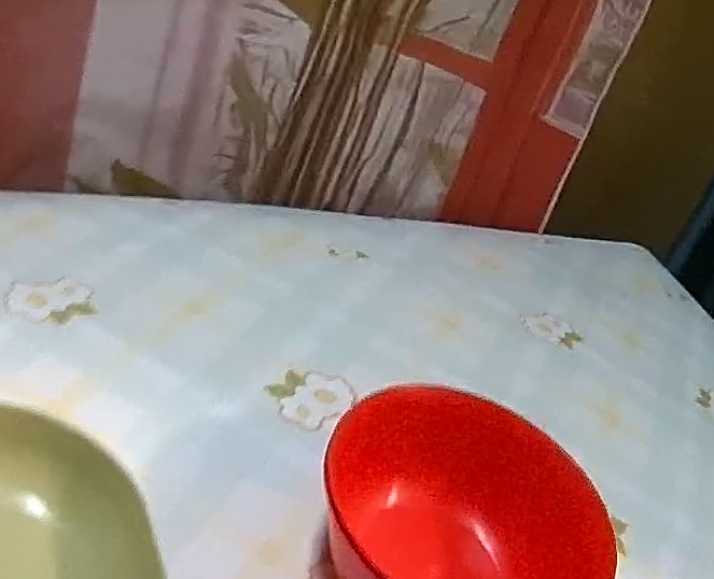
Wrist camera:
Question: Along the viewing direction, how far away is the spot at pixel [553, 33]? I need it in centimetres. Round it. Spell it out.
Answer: Fifty-nine centimetres

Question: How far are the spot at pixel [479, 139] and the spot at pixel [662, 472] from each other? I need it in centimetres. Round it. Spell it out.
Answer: Thirty centimetres

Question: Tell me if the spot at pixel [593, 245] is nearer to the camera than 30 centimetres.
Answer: No

